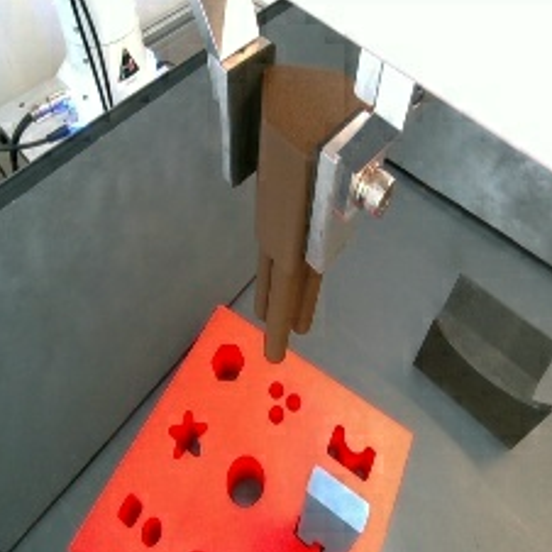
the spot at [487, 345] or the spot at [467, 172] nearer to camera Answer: the spot at [487, 345]
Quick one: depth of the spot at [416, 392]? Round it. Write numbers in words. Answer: forty-five centimetres
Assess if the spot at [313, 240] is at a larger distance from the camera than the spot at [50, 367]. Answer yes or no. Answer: no
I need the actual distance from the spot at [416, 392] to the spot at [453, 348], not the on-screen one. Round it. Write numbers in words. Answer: six centimetres
